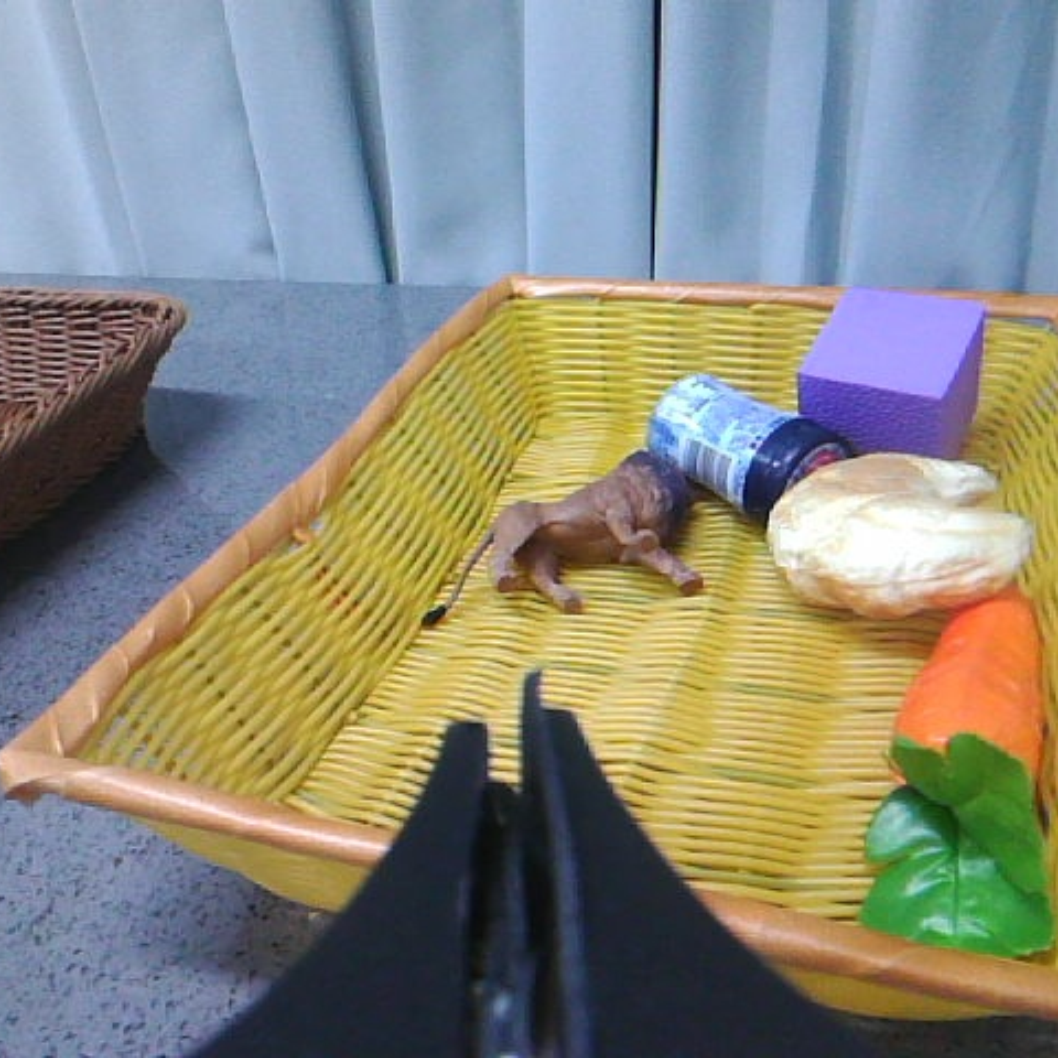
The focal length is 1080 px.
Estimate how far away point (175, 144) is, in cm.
78.1
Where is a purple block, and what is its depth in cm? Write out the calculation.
Location: (893, 371)
Edges: (802, 363), (979, 383)
Apparent size = sqrt((979 - 802)^2 + (383 - 363)^2) = 178 px
Actual size: about 7.7 cm
Depth = focal length * actual size / apparent size = 1080 * 7.7 / 178 = 46.7 cm
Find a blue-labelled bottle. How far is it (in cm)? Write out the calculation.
Location: (737, 441)
Edges: (721, 494), (766, 404)
Apparent size = sqrt((766 - 721)^2 + (494 - 404)^2) = 101 px
Actual size: about 4.2 cm
Depth = focal length * actual size / apparent size = 1080 * 4.2 / 101 = 44.9 cm
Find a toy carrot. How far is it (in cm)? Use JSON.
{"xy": [968, 761], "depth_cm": 25.7}
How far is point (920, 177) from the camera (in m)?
0.677
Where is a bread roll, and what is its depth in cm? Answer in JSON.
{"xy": [898, 534], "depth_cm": 36.3}
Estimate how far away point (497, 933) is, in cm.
8.9
